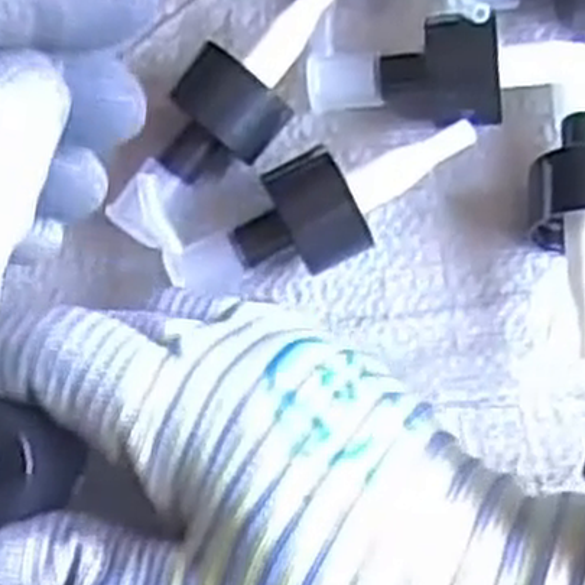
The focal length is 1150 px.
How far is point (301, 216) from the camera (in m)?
0.301
